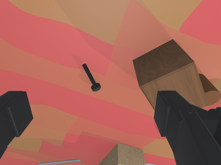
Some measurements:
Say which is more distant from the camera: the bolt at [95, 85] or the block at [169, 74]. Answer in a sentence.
Between the block at [169, 74] and the bolt at [95, 85], the one that lies farther from the camera is the bolt.
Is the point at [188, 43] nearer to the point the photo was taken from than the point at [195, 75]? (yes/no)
No
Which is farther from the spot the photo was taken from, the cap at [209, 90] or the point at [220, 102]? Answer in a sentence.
Between the cap at [209, 90] and the point at [220, 102], the object deeper in the scene is the point at [220, 102].
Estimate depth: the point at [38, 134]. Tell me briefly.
The point at [38, 134] sits 205 millimetres from the camera.
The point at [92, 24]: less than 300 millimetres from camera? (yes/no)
Yes
